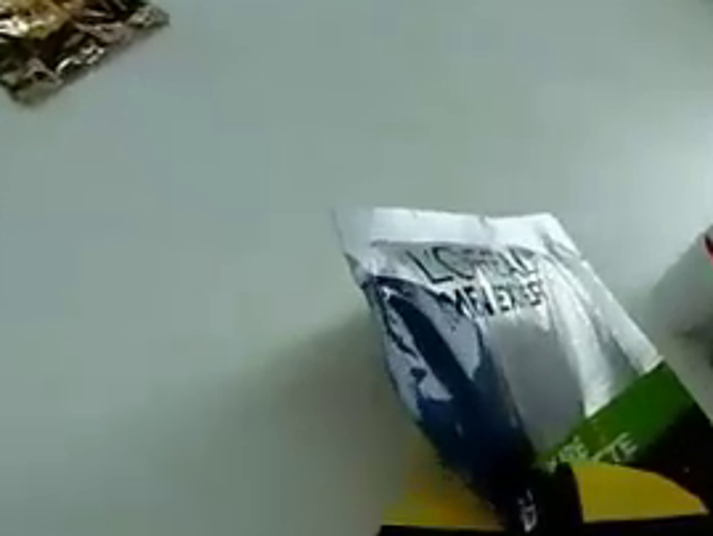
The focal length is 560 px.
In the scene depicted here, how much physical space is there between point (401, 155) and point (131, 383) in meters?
0.109

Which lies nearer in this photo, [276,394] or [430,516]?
[430,516]

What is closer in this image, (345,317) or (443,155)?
(345,317)

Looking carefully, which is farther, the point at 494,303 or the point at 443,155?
the point at 443,155

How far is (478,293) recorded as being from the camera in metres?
0.106

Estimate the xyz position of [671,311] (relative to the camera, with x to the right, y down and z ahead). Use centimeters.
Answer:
(10.7, 1.7, 17.1)

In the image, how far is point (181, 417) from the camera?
11.0cm

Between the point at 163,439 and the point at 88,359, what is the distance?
0.88 inches

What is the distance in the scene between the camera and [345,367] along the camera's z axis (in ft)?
0.423

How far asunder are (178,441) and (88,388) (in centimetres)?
2.1

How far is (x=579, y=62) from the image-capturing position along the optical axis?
0.886 ft

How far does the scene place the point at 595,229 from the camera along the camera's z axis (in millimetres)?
191

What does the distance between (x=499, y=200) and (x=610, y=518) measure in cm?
12.5

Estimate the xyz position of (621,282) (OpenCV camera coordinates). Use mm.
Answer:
(91, 6, 179)

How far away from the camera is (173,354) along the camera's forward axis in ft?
0.383

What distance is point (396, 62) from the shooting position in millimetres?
205

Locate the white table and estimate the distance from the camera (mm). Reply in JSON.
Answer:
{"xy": [133, 364], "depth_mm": 112}

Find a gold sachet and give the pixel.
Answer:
(54, 17)

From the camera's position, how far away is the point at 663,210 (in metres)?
0.218
